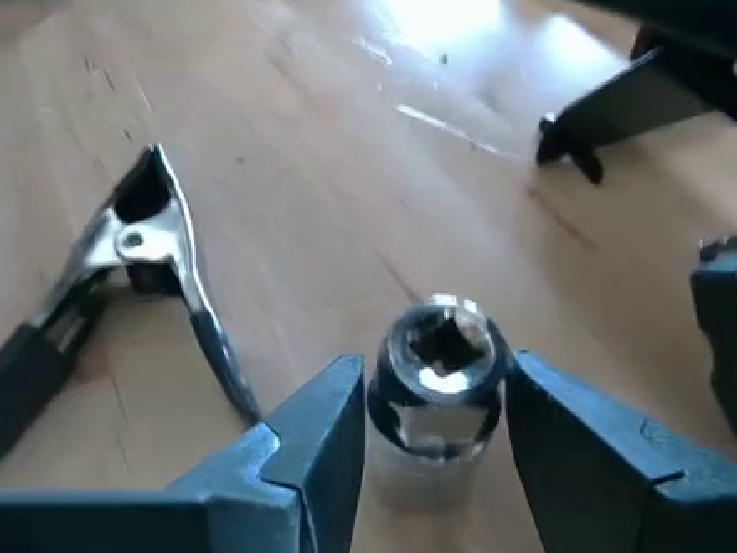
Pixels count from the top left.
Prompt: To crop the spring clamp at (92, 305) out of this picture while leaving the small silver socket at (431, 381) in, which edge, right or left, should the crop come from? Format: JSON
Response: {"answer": "left"}

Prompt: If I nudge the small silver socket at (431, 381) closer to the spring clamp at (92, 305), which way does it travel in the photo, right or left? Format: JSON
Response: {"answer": "left"}

